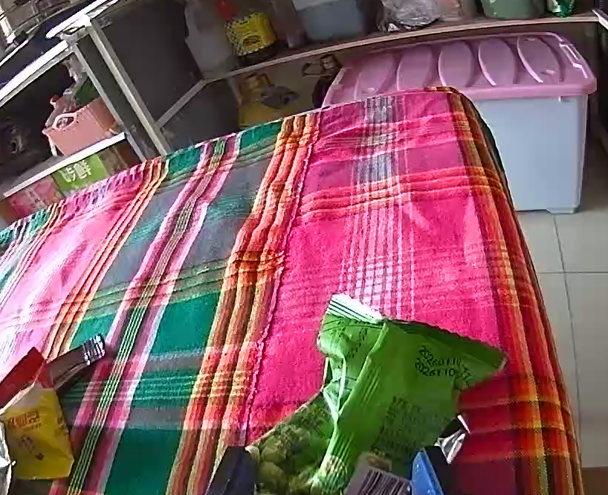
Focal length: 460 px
Which would the camera see as farther away: the spot at pixel [77, 423] or the green bag located at [377, 405]?
The spot at pixel [77, 423]
Please report the distance between the lens and the spot at pixel [430, 10]. (in meters)
About 0.896 metres
In terms of distance from the camera, does the spot at pixel [526, 301] exceed the spot at pixel [595, 154]?
Nope
checking depth order, the spot at pixel [162, 426] or the spot at pixel [249, 15] nearer the camera?
The spot at pixel [162, 426]
Along the viewing direction, how far away is the spot at pixel [320, 27], in meters?
About 1.025 metres
